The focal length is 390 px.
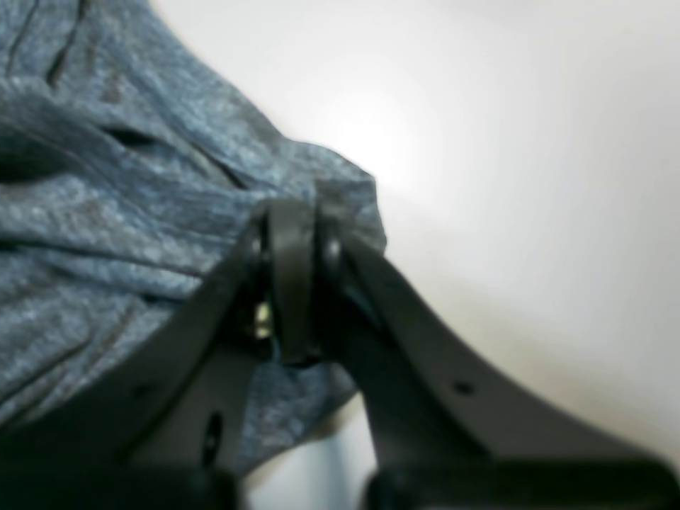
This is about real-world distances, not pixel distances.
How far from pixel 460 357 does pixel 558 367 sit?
11.5 cm

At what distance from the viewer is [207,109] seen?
143mm

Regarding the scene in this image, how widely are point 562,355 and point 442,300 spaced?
0.166ft

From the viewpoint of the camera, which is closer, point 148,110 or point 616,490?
point 616,490

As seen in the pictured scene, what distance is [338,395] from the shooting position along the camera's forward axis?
5.34 inches

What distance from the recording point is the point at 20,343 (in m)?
0.12

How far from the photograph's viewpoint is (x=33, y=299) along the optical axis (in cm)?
13.1

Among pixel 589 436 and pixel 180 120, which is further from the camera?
pixel 180 120

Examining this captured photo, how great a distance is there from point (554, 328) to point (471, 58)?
0.382 feet

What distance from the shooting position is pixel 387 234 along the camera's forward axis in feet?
0.52

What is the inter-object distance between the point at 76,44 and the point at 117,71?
21 millimetres

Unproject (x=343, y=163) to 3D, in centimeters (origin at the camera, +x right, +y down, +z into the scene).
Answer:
(0.1, -3.4, 14.5)

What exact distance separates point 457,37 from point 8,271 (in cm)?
20.1

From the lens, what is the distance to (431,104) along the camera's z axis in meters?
0.17

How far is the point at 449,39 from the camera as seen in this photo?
0.559ft

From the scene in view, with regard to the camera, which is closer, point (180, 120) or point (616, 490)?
point (616, 490)

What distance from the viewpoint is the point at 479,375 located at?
0.204ft

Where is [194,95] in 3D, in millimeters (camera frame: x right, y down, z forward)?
(-56, -61, 144)

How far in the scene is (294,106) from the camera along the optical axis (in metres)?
0.16

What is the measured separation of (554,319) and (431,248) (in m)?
0.06

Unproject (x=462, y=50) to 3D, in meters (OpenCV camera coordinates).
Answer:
(0.052, -0.087, 0.170)
